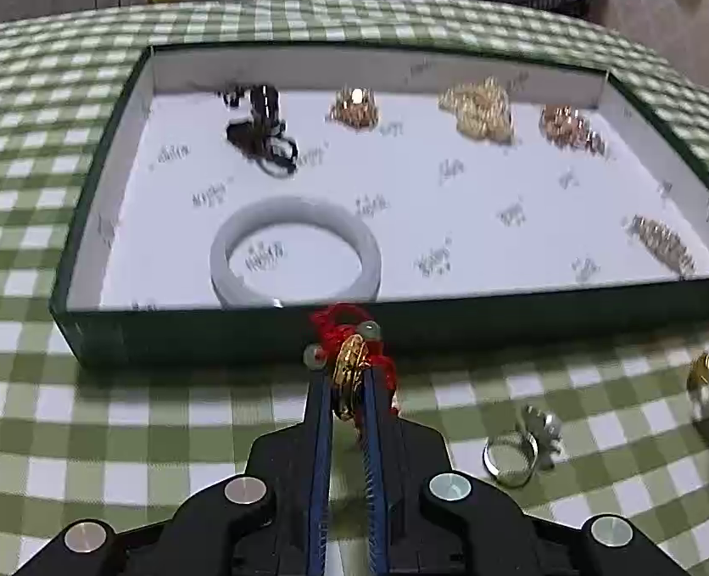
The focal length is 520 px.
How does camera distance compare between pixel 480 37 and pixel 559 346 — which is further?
pixel 480 37

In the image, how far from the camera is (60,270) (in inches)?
6.03

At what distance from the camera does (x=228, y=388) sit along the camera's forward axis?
174 millimetres

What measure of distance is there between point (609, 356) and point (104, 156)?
0.23 metres

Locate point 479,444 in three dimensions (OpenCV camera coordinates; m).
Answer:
(0.043, 0.054, 0.170)

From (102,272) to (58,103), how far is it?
172mm

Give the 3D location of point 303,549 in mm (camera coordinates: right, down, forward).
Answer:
(-7, 38, 68)

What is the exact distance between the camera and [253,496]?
2.93 inches

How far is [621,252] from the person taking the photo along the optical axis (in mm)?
245

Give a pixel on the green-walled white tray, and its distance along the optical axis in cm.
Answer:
(207,323), 15.5 cm

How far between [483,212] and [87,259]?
183 mm

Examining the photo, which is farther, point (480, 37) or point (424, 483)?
point (480, 37)

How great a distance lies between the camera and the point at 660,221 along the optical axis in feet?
0.88

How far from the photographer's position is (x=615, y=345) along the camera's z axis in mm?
205

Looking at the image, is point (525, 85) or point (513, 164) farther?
point (525, 85)

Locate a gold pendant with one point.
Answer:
(348, 357)

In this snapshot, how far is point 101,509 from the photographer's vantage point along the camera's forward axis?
13.8 cm

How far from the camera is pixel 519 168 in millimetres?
283

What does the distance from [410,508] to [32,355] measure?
16.0 centimetres
